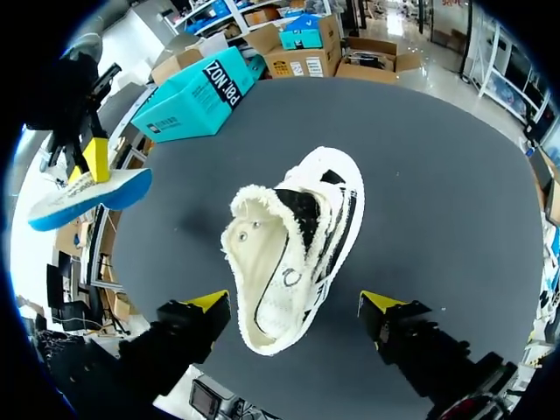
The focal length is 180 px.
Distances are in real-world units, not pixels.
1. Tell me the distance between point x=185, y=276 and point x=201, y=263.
5 centimetres
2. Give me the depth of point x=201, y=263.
28 centimetres
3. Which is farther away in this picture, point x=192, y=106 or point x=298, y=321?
Point x=192, y=106
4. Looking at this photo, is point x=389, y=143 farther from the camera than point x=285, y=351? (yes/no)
Yes
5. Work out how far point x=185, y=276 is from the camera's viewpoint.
28 centimetres
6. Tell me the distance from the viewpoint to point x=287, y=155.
30 centimetres
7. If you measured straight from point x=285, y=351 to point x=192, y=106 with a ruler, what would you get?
47 centimetres
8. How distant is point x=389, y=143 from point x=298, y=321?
29 centimetres
